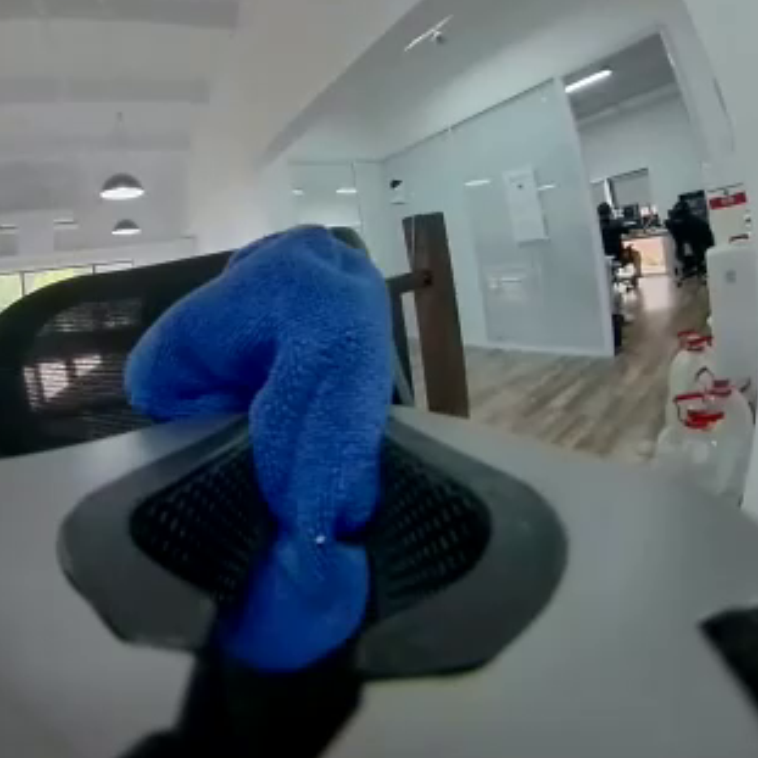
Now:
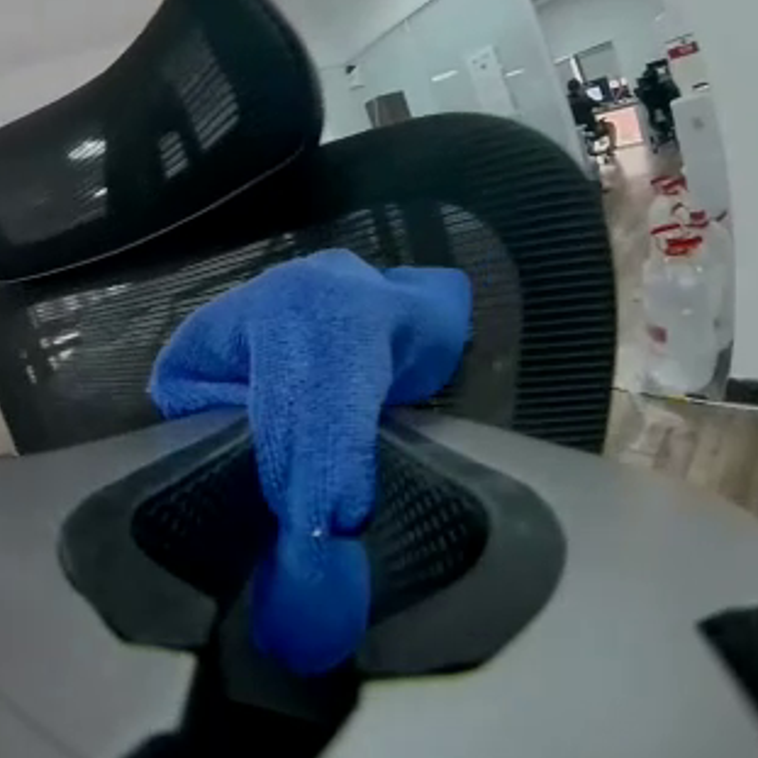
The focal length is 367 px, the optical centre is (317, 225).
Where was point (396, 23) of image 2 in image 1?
[441, 128]
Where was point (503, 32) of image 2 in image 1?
[545, 155]
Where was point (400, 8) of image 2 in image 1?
[448, 115]
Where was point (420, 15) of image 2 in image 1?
[466, 125]
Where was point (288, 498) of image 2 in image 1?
on the gripper
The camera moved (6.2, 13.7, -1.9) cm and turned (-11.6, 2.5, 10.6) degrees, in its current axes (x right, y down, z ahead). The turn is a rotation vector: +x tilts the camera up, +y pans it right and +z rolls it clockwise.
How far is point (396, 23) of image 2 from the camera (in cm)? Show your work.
Same point in image 1: (441, 128)
Lens distortion: too large to triangulate
Depth ≈ 361.7 cm
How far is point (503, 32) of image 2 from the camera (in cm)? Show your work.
Same point in image 1: (545, 155)
Lens distortion: too large to triangulate
Depth ≈ 279.2 cm
